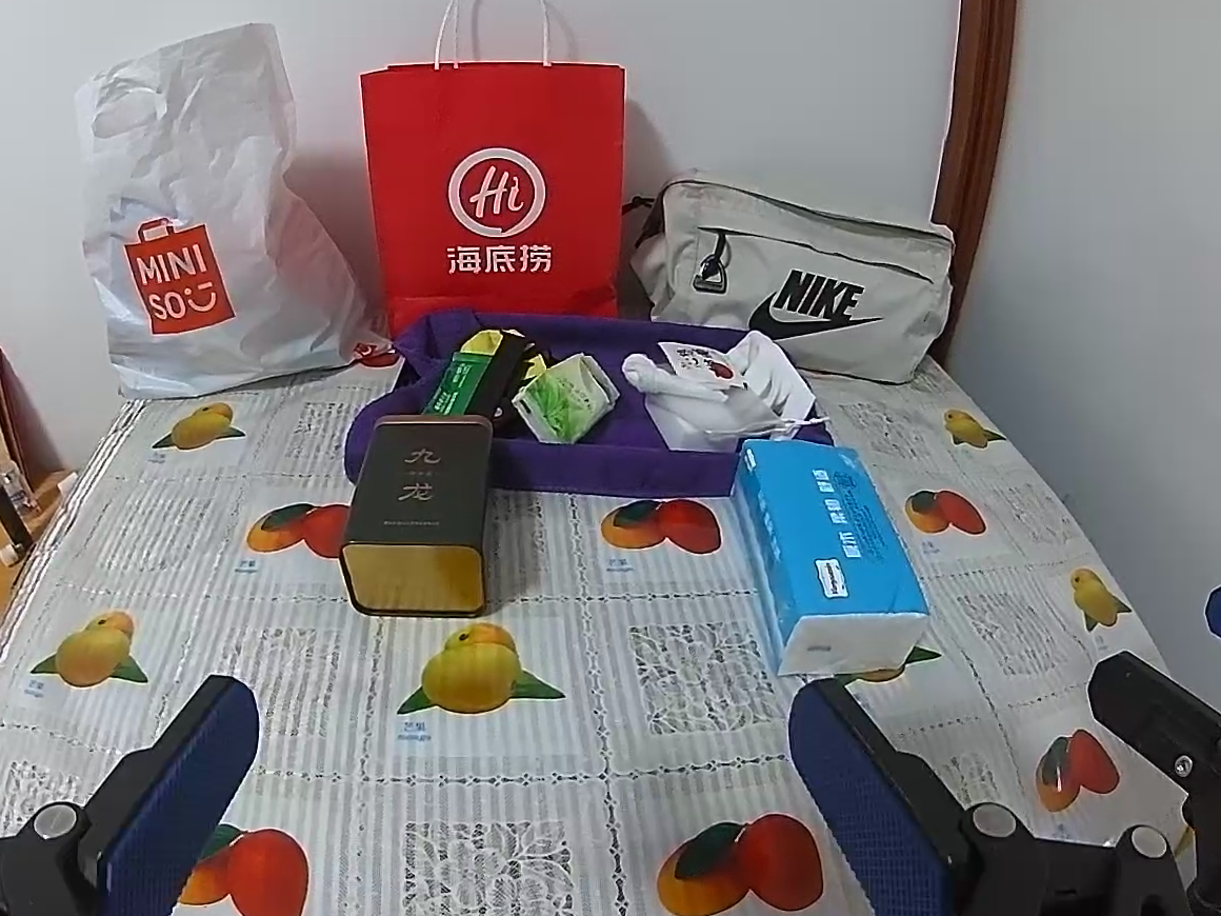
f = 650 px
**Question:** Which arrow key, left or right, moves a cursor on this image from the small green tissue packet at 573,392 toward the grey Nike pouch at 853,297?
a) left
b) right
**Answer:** b)

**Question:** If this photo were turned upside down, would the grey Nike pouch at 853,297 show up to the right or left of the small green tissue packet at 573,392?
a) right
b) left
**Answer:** b)

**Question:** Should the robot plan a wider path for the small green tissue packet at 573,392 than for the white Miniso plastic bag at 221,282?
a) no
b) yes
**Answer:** a)

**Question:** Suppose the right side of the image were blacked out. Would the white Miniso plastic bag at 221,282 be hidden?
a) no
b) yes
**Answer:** a)

